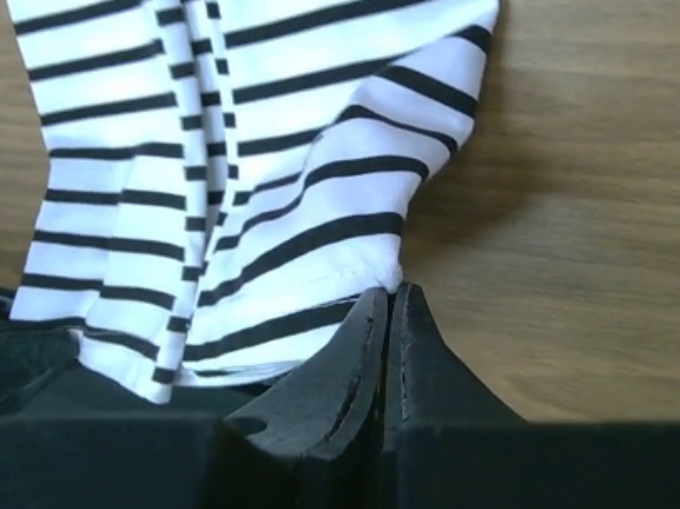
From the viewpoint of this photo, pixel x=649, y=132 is 17.0 cm away.
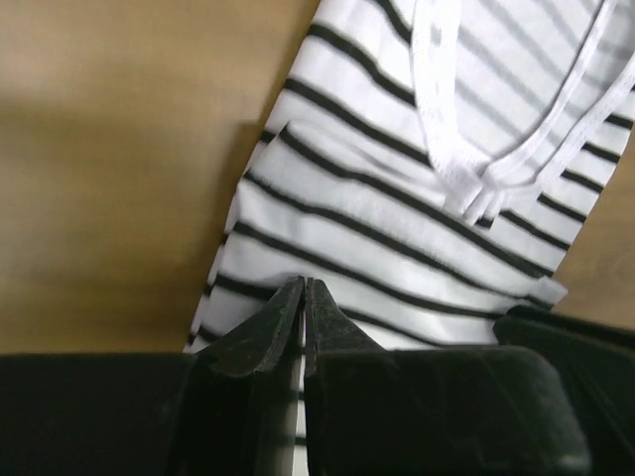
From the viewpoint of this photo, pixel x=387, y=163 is 15.6 cm away.
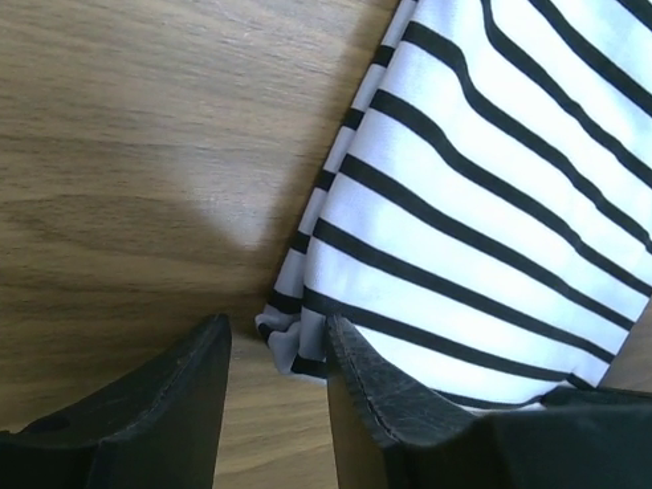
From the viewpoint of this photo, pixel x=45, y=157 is 11.1 cm away.
